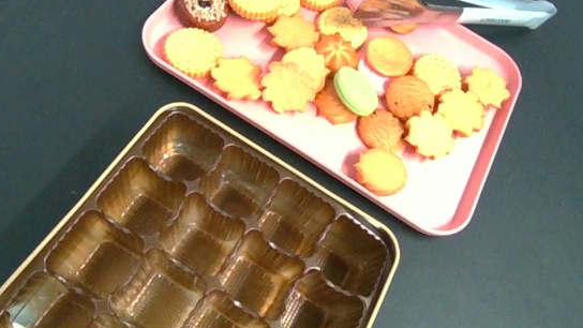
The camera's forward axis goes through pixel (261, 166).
Estimate the offset from the camera to the green cookie in inches, expressed along x right, y down, z forward.
=> (3.0, -2.3, 14.7)
